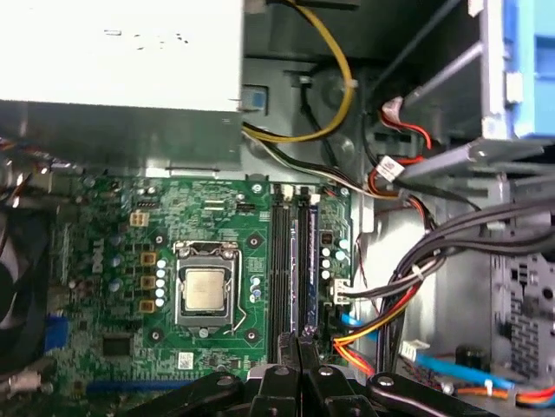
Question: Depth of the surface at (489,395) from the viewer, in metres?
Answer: 0.236

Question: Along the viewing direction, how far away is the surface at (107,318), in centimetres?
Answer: 26.6

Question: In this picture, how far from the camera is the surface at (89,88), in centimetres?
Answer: 13.5

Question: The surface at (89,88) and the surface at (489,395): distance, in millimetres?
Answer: 301

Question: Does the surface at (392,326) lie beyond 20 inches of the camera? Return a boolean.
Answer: False

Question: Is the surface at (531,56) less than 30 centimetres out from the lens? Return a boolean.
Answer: True

